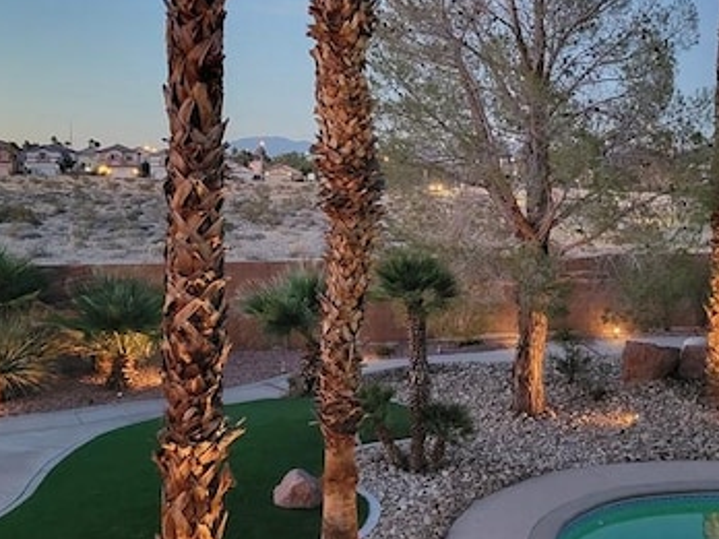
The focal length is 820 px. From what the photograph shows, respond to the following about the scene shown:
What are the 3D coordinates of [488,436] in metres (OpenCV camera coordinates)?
(1.97, 2.55, 12.30)

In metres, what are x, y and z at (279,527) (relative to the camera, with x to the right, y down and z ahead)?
(-0.87, 2.88, 9.26)

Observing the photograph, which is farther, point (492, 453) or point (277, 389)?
point (277, 389)

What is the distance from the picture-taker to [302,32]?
7.32m

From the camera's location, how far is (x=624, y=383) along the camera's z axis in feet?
48.3

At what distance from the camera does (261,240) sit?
1542 inches

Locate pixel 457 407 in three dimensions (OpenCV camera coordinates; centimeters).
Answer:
(130, 183, 1071)

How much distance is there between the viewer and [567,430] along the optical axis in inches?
491

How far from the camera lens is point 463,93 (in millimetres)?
12126

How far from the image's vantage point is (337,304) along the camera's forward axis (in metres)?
7.11

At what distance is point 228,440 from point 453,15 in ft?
29.0

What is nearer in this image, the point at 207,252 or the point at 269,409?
the point at 207,252

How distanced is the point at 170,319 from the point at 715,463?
9.19m

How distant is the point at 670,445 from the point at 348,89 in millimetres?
7904

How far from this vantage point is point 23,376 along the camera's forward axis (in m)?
15.1

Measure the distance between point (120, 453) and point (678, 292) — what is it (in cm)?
893

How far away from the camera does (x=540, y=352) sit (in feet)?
42.4

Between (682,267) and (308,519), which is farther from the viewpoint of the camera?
(682,267)

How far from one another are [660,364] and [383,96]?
718cm

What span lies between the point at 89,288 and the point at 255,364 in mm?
3733

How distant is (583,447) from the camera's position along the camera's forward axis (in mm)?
11750

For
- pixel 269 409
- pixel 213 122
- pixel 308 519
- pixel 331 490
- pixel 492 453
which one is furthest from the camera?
pixel 269 409

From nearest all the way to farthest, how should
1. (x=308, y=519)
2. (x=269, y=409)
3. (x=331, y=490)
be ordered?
(x=331, y=490)
(x=308, y=519)
(x=269, y=409)
